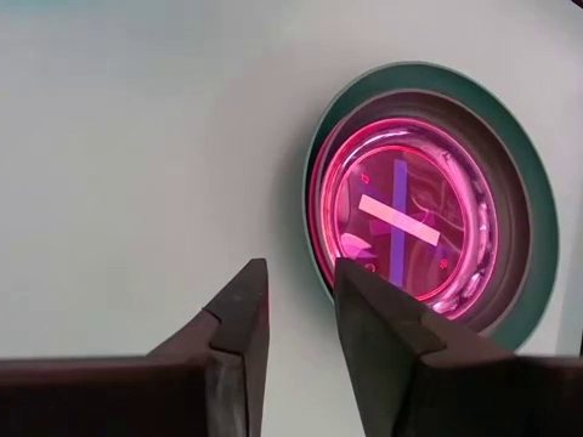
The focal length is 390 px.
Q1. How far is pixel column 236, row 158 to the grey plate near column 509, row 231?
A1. Looks like 23.7 centimetres.

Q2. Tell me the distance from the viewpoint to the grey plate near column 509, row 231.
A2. 34.8 centimetres from the camera.

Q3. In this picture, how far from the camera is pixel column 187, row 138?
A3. Maybe 28.9 centimetres.

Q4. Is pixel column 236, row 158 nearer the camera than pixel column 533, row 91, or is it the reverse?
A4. Pixel column 236, row 158 is closest.

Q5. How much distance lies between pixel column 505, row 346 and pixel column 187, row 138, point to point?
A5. Looks like 30.0 centimetres.

